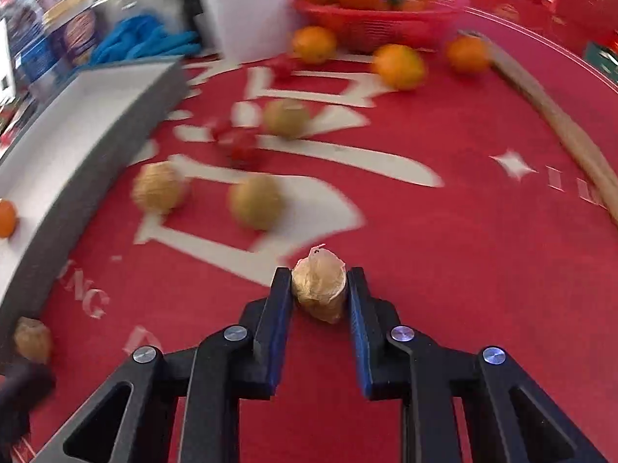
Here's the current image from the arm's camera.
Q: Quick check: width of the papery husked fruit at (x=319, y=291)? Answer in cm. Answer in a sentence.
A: Edge to edge, the papery husked fruit at (x=319, y=291) spans 2.0 cm.
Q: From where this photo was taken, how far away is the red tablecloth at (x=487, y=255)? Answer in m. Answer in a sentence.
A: The camera is separated from the red tablecloth at (x=487, y=255) by 0.128 m.
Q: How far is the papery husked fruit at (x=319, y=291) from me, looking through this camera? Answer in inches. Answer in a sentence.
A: Along the camera's viewing axis, the papery husked fruit at (x=319, y=291) is 4.0 in out.
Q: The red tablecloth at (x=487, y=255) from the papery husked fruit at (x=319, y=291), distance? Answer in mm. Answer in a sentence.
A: The estimated distance from the papery husked fruit at (x=319, y=291) to the red tablecloth at (x=487, y=255) is 86 mm.
